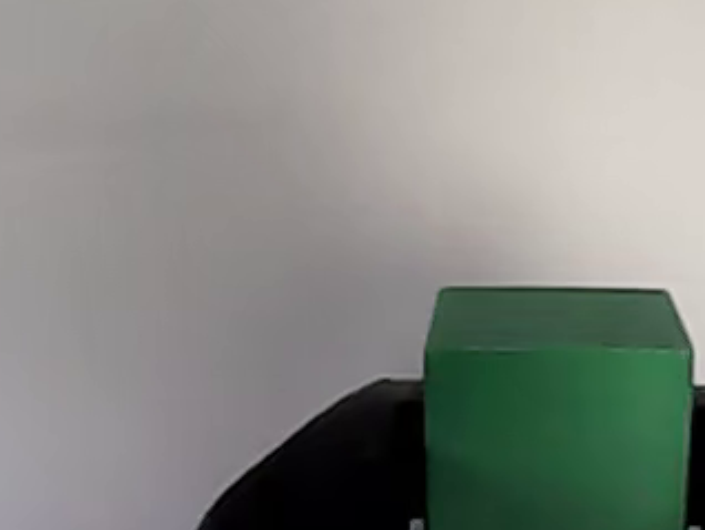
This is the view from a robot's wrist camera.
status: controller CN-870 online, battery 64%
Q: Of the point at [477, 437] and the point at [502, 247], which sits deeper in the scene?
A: the point at [502, 247]
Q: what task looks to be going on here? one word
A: Grasping
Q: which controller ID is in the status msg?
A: The controller ID is CN-870.
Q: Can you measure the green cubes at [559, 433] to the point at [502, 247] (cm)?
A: 8.4 cm
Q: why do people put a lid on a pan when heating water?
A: A lid traps heat and steam, so the water boils faster.
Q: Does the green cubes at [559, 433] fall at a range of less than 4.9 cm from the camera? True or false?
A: false
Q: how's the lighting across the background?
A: It's uneven, brighter toward the upper right and dimmer on the left.
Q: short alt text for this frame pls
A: Green block at a black gripper
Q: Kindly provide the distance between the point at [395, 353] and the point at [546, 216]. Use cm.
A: 3.3 cm
